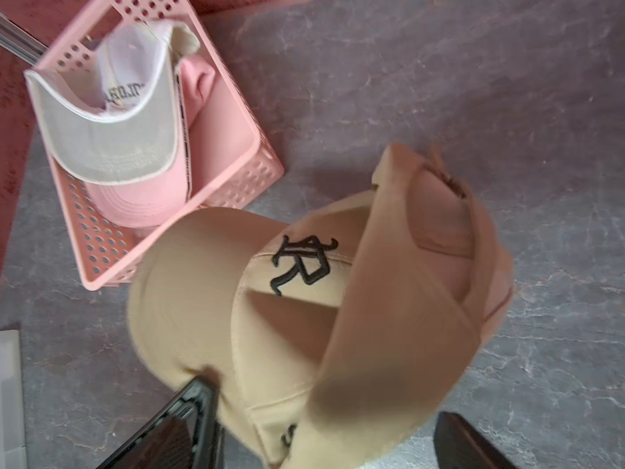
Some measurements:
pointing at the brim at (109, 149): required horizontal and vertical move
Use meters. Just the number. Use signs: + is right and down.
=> [-0.260, -0.036]
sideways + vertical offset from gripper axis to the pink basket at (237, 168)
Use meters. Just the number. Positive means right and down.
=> [-0.069, -0.035]
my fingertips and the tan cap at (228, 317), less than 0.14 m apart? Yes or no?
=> Yes
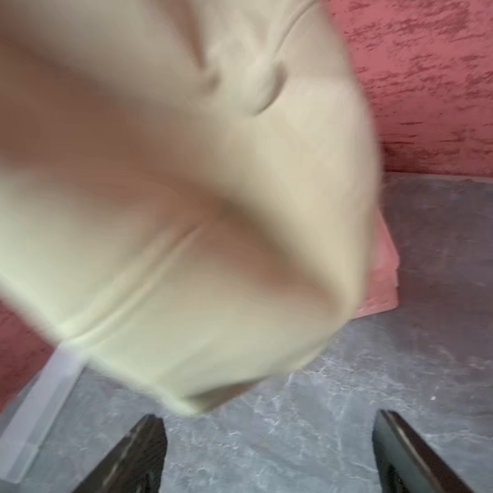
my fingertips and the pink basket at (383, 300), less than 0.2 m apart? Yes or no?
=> No
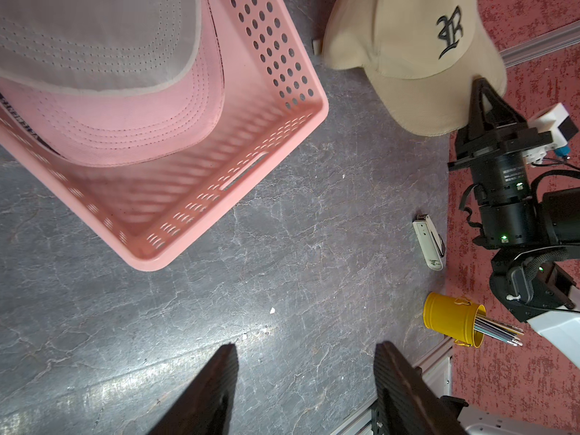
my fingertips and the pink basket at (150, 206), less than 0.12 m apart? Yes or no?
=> No
